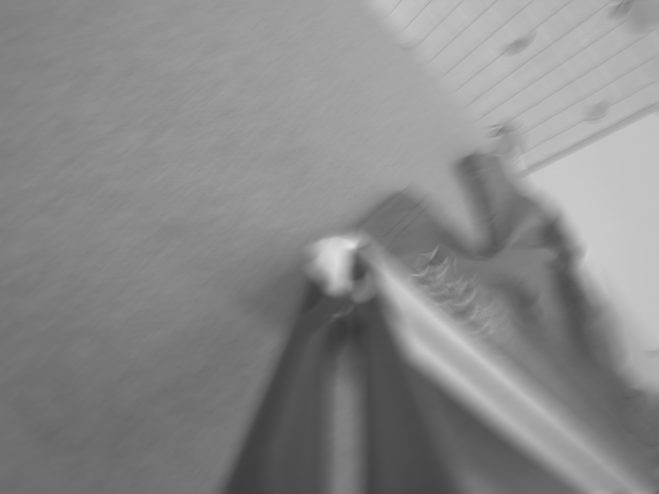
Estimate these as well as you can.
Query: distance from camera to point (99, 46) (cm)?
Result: 15.0 centimetres
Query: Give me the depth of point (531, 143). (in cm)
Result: 86.3 centimetres
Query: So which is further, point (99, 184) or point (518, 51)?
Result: Point (518, 51)
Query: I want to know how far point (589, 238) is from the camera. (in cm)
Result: 118.5 centimetres
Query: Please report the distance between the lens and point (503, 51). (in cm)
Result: 74.8 centimetres
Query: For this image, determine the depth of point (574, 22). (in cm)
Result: 66.2 centimetres
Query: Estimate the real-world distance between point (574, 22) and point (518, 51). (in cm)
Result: 11.2 centimetres
